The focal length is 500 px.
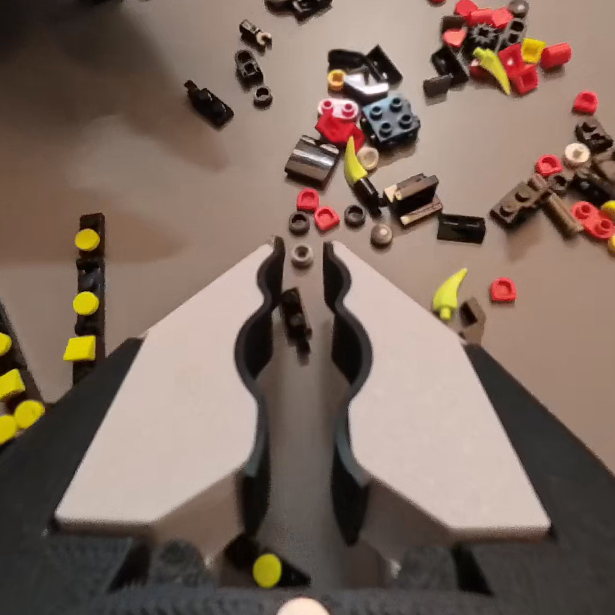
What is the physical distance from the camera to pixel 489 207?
0.581 ft

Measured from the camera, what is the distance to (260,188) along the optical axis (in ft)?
0.608

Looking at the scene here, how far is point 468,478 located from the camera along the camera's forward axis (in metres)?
0.071

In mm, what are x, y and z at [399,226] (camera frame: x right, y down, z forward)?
(33, -30, 178)

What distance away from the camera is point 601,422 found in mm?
156

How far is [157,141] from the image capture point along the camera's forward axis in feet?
0.635

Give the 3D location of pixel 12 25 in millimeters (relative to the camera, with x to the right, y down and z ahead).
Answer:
(-131, -126, 214)

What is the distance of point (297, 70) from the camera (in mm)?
198

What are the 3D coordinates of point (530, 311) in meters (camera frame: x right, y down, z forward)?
(0.075, 0.001, 0.167)

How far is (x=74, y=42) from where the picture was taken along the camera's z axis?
20.9 cm

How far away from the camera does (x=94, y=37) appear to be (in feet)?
0.687

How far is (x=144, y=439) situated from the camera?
75 millimetres
